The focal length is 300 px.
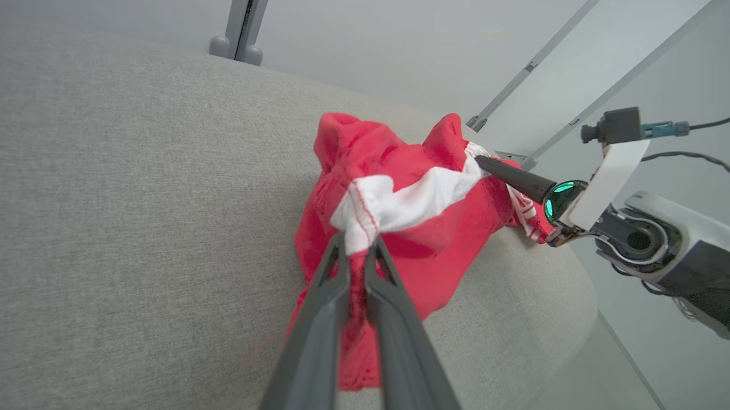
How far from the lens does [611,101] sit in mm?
1097

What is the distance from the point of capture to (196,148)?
245 mm

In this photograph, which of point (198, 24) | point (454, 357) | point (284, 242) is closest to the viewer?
point (284, 242)

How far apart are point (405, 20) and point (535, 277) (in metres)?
0.717

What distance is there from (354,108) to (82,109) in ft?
1.010

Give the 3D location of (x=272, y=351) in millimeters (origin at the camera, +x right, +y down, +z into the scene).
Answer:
(-60, 95, 185)

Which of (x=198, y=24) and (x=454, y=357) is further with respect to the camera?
(x=198, y=24)

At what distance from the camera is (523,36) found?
1.020 m

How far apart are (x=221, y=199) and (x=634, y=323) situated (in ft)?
4.094

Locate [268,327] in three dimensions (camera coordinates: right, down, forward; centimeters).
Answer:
(-6.4, 8.2, 19.1)

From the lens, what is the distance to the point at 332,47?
76.7 cm

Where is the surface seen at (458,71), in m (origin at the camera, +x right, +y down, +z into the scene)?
(0.321, -0.459, 1.027)

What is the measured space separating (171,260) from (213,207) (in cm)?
5.0

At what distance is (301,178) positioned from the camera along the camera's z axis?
0.283 m

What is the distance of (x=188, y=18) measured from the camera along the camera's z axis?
59.3cm

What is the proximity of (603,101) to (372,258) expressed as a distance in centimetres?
144.1

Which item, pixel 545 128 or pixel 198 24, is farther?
pixel 545 128

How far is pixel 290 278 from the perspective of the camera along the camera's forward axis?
21.7 centimetres

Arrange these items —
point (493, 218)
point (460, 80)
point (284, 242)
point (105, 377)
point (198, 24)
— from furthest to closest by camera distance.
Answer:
point (460, 80), point (198, 24), point (493, 218), point (284, 242), point (105, 377)

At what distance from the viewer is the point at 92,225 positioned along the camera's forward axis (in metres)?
0.171

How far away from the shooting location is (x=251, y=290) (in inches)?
7.79

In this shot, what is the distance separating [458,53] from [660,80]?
0.700 m

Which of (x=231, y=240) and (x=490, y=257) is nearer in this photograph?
(x=231, y=240)
